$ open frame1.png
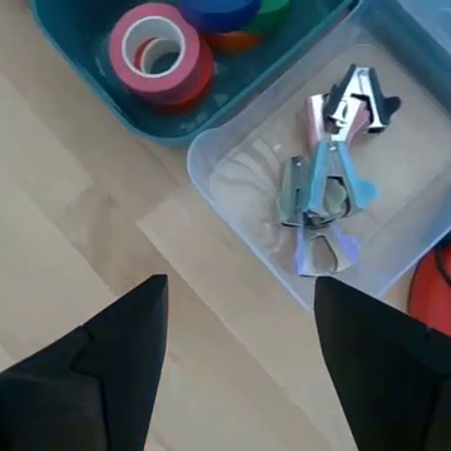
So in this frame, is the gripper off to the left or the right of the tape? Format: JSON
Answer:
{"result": "right"}
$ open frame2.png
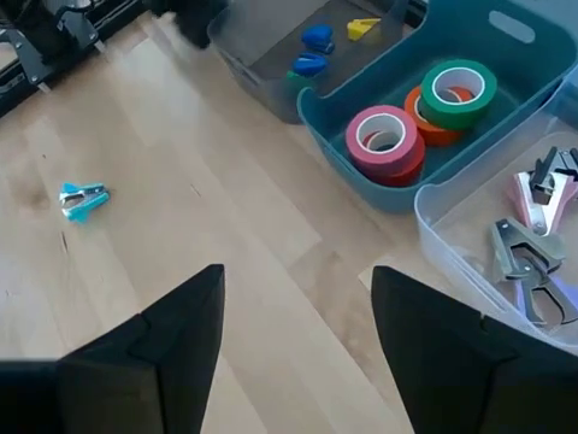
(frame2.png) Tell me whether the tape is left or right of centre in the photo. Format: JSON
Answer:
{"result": "right"}
